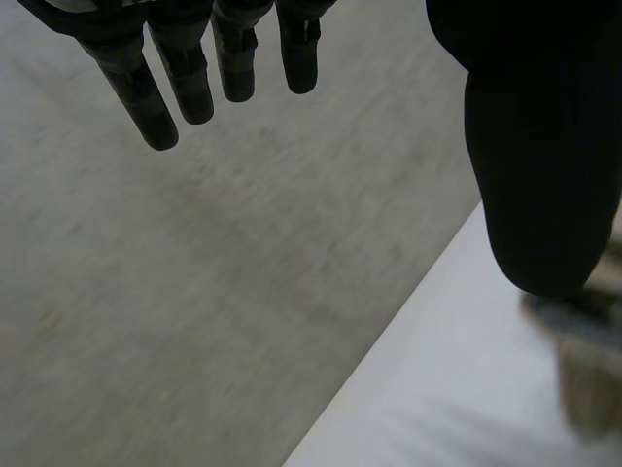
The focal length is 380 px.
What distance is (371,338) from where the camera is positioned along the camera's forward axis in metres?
0.670

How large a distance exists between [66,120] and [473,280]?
0.680 meters

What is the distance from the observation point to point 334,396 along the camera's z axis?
63.4 centimetres

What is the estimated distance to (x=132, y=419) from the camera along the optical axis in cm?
55.7

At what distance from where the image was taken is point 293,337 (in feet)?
2.093

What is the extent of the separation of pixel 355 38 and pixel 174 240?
547mm

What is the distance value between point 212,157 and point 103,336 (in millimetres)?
334

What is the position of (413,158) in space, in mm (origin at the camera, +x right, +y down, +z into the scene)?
(204, -158, 764)

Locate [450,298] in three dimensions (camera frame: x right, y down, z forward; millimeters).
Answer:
(202, 89, 555)

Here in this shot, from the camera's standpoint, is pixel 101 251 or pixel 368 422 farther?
pixel 101 251

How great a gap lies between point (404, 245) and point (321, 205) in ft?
0.579

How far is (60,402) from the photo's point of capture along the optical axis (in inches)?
21.25

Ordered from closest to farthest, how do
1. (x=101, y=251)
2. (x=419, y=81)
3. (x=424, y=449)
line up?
1. (x=424, y=449)
2. (x=101, y=251)
3. (x=419, y=81)

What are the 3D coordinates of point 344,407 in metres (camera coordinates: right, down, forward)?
(0.049, 0.255, 0.570)

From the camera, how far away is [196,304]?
61.1 cm

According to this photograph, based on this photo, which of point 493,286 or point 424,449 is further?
point 493,286

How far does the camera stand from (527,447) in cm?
27.5

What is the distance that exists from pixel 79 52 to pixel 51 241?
32.9cm

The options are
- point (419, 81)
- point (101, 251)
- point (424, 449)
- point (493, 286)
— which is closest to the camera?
point (424, 449)

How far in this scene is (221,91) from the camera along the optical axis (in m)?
0.687

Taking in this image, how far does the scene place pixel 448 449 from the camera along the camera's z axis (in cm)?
33.5

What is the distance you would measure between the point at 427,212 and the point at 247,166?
1.167 ft
